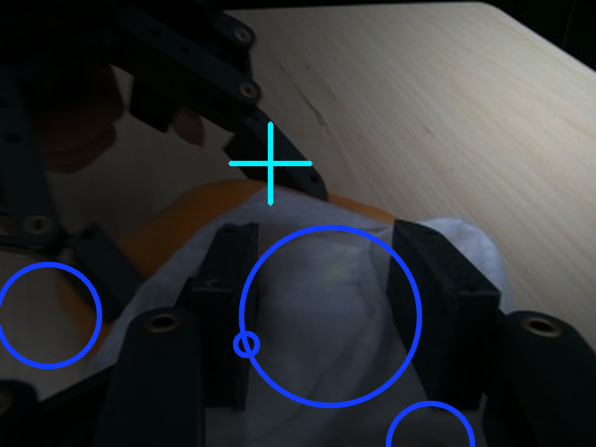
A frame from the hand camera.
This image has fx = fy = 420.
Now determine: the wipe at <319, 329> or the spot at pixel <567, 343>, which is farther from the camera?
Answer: The wipe at <319, 329>.
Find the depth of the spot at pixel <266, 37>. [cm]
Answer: ~40.2 cm.
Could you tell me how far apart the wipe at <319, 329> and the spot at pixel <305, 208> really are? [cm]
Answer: ~3.6 cm.
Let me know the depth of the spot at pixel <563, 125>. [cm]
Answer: ~37.4 cm.
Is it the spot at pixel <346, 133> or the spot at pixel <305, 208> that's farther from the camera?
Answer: The spot at pixel <346, 133>.
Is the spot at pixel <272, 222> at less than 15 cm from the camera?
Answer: Yes.
